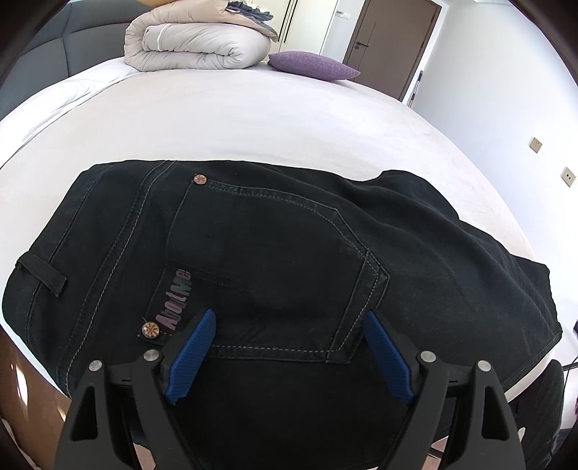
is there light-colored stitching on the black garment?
Yes, along its seams.
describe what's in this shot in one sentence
A robot gripper with blue-tipped fingers is at the edge of a white bed where a pair of black pants lies spread out, with a rolled-up quilt, a purple cushion and a closed door behind.
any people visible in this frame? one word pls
No
Is the gap between the camera and the purple cushion at (314,65) smaller than 2000 millimetres?
Yes
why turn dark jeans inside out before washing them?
It helps reduce fading and wear on the outer side of the fabric.
What's the camera's distance to the white bed at (252,119) in millimetres? Tell me briefly.
Close to 301 millimetres.
So how much further back is the point at (260,268) than the point at (210,372), then in millimetres? Tell me briefly.
Just about 35 millimetres.
